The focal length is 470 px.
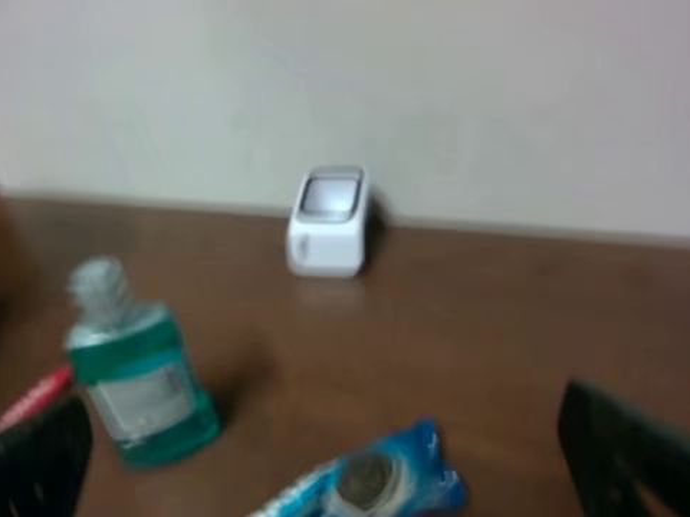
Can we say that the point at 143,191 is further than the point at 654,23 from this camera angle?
Yes

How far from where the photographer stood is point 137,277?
58.6cm

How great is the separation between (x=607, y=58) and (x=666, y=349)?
29.0cm

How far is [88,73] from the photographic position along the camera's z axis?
699mm

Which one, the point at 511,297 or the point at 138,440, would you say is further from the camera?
the point at 511,297

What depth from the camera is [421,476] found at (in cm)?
30.4

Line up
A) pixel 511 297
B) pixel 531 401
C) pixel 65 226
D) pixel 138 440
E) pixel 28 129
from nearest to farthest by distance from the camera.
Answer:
pixel 138 440 → pixel 531 401 → pixel 511 297 → pixel 65 226 → pixel 28 129

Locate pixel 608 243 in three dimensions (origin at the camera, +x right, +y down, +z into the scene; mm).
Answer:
(306, -18, 561)

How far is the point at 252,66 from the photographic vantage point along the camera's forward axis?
23.95 inches

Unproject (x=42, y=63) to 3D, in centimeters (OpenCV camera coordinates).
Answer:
(-49.1, -31.6, 71.8)

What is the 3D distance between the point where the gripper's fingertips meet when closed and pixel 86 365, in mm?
252

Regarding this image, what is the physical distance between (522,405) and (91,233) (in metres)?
0.65

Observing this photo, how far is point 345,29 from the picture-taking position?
54.9 cm

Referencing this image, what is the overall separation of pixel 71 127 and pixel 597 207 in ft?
2.66

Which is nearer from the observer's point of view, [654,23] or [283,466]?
[283,466]

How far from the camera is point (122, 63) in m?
0.67

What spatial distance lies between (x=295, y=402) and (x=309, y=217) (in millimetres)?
227

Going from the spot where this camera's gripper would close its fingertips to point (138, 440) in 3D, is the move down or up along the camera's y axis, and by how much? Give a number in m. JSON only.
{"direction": "down", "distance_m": 0.099}

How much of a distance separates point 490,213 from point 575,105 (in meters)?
0.16

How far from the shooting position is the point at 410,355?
43.3 cm

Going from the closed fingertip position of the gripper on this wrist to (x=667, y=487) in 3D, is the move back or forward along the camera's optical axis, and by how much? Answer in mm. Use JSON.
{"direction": "back", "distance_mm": 29}

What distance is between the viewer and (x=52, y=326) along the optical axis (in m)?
0.51

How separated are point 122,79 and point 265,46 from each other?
0.834ft

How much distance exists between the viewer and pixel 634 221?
56.1 cm

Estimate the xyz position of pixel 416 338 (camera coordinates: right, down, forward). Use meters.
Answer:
(0.067, 0.076, 0.451)

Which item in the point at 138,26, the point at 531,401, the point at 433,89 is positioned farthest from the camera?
the point at 138,26

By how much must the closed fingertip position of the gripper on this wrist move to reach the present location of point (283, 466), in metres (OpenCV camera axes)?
(-0.039, 0.120, 0.250)
